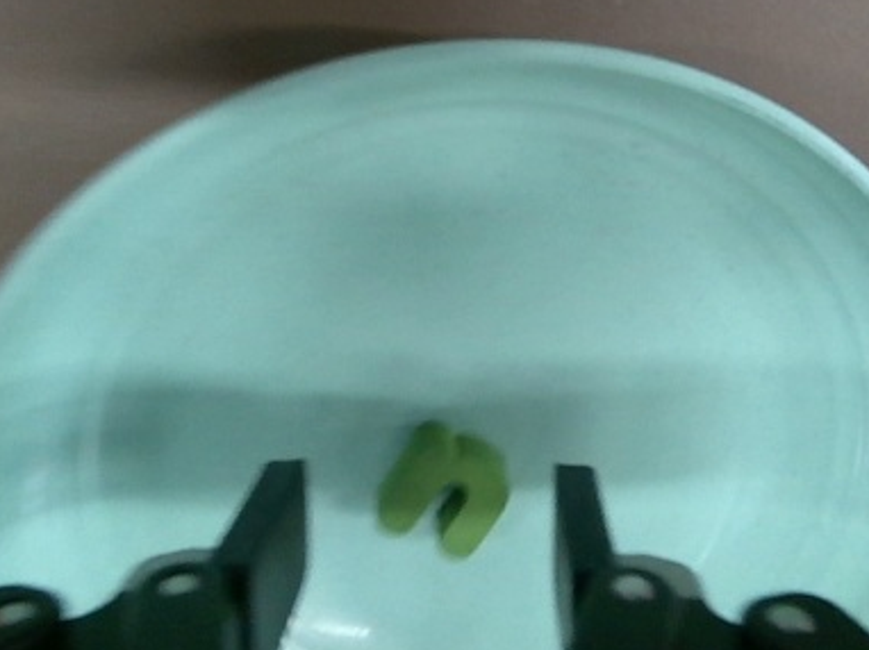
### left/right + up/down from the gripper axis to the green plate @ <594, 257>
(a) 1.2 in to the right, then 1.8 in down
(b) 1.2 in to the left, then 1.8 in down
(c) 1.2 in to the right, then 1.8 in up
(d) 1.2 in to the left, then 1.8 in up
c

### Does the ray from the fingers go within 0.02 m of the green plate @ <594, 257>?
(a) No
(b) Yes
a

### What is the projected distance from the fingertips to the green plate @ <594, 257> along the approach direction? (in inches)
0.5 in

